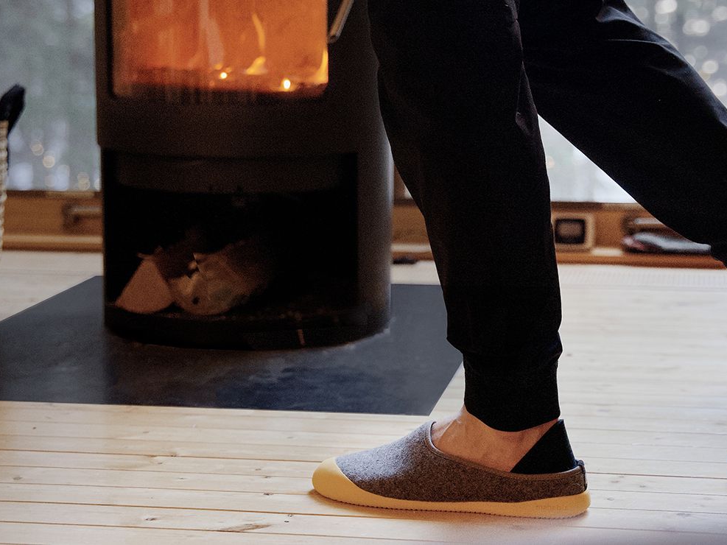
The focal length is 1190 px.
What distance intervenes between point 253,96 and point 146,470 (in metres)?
0.74

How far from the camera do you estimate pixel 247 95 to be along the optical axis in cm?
188

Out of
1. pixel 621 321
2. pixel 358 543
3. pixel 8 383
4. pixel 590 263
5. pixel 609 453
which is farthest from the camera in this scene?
pixel 590 263

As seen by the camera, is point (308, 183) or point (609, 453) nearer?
point (609, 453)

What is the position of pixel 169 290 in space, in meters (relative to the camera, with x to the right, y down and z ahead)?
(-0.33, 0.03, 2.02)

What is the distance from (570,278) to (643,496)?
1.41 m

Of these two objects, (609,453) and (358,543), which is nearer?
(358,543)

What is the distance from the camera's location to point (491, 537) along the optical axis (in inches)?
44.1

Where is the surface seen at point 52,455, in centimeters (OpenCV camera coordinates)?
(-36, 21, 139)

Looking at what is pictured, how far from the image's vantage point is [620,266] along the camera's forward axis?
277 cm

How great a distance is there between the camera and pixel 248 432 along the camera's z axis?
1.48m

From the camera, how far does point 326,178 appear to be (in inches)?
76.4

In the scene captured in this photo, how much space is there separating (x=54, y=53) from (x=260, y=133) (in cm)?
139

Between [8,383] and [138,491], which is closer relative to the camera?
[138,491]

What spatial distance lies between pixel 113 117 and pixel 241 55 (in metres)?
0.26

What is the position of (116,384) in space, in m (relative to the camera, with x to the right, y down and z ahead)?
(-0.35, 0.16, 1.72)

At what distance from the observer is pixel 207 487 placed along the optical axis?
50.2 inches

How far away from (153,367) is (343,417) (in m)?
0.40

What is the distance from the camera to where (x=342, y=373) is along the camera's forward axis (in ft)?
5.80

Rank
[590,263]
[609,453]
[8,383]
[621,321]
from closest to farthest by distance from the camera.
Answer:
[609,453]
[8,383]
[621,321]
[590,263]

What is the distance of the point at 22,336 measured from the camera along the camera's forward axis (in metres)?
2.04

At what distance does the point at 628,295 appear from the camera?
2414mm

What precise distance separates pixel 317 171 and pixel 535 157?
899 mm
